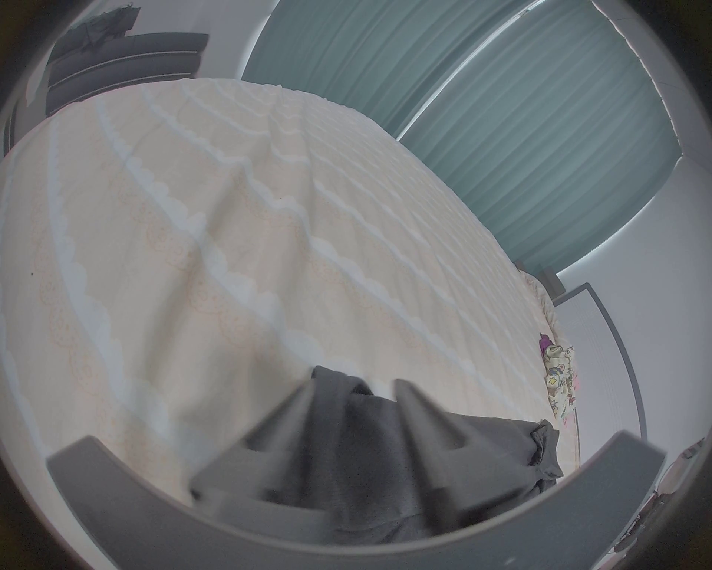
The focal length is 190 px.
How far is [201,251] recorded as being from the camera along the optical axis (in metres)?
0.095

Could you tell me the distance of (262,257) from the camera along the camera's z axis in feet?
0.386

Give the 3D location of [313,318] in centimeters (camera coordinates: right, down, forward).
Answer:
(-2.6, 2.1, 12.0)

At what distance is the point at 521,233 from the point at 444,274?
1.643 meters

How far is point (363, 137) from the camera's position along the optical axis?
19.42 inches

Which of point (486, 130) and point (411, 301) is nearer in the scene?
point (411, 301)

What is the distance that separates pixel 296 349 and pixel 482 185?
1.620m

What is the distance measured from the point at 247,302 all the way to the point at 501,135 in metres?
1.653

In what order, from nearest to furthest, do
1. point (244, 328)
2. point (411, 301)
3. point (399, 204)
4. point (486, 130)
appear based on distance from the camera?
point (244, 328) → point (411, 301) → point (399, 204) → point (486, 130)

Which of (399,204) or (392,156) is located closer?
(399,204)

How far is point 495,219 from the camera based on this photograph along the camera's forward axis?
127.2 centimetres

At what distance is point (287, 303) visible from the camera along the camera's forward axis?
111 millimetres

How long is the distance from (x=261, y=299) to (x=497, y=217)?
1.730 m

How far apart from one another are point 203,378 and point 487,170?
5.465 ft

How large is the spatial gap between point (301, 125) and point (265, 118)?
7.1cm

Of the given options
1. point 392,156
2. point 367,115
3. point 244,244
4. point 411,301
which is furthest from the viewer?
point 367,115

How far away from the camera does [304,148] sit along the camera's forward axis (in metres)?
0.219

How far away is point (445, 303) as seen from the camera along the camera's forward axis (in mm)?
224

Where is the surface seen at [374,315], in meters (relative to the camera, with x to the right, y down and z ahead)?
(0.015, 0.023, 0.150)

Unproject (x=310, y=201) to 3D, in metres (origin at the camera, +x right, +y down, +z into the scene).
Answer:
(-0.043, -0.081, 0.174)

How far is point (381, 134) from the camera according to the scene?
2.403 feet

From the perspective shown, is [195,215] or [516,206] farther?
[516,206]

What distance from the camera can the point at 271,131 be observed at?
21.3cm
